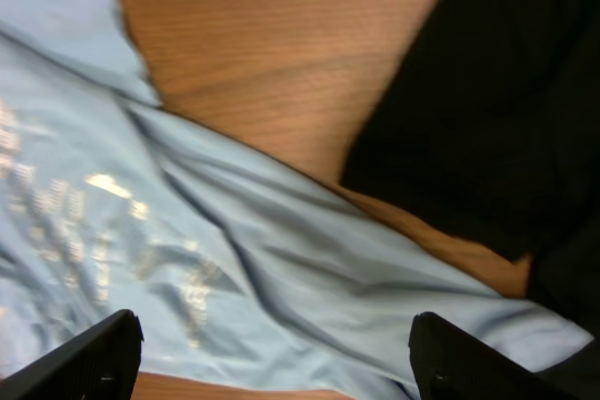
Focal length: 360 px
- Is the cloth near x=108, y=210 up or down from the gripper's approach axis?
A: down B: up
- A: down
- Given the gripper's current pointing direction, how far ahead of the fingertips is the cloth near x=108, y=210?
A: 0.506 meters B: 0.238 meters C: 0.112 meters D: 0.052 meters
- B: 0.238 meters
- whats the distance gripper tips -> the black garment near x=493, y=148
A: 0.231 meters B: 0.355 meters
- A: 0.231 meters
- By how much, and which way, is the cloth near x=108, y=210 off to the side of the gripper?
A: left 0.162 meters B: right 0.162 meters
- A: left 0.162 meters
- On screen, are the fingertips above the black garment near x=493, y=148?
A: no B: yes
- A: no
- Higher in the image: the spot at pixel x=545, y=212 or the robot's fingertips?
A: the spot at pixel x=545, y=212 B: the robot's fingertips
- A: the spot at pixel x=545, y=212
